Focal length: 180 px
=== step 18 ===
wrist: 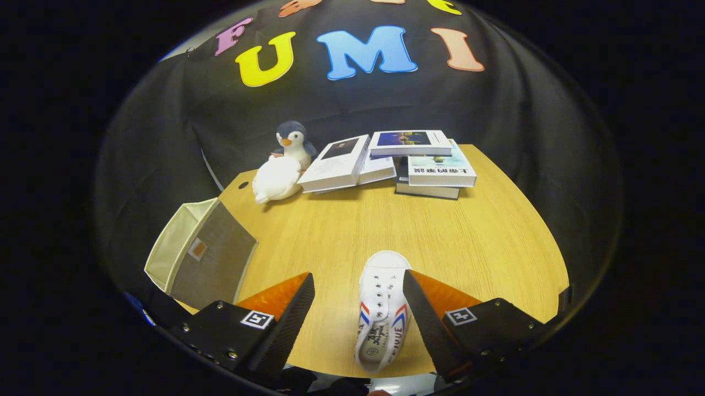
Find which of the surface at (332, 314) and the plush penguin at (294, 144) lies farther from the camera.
The plush penguin at (294, 144)

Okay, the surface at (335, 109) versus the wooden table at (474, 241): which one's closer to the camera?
The wooden table at (474, 241)

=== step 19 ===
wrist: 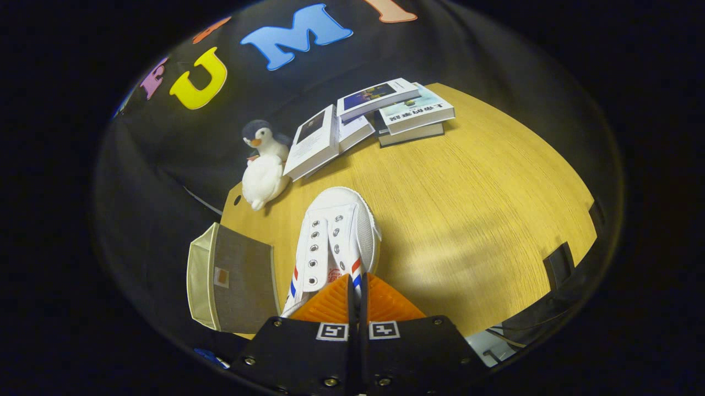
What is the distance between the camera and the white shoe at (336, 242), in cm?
15.4 cm

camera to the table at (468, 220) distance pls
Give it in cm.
25.9 cm

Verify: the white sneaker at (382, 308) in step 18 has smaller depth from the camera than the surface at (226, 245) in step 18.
Yes

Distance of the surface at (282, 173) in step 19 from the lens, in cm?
47.9 cm

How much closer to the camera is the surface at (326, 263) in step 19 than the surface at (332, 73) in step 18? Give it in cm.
38.4 cm

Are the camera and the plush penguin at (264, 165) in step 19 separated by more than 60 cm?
No

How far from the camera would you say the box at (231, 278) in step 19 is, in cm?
25.4 cm

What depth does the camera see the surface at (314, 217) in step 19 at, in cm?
18.2 cm

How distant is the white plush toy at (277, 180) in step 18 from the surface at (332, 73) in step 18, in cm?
53.6 cm

